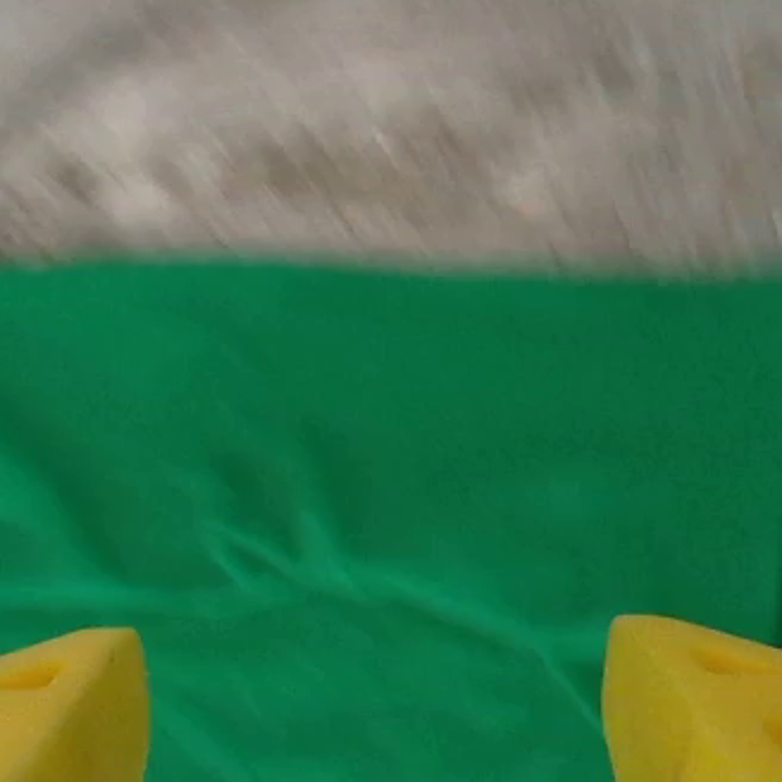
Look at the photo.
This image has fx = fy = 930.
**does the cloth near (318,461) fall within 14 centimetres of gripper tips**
No

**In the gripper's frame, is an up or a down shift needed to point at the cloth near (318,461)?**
Down

